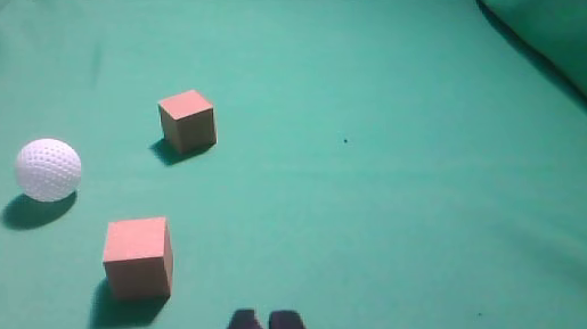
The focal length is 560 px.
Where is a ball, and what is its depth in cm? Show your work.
Pixel: (47, 164)
Endpoints: (48, 139), (48, 202)
Apparent size = 202 - 139 = 63 px
True size ≈ 3.9 cm
Depth = focal length × true size / apparent size = 560 × 3.9 / 63 = 34.7 cm
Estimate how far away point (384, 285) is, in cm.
29.5
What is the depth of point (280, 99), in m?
0.457
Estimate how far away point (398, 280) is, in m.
0.298
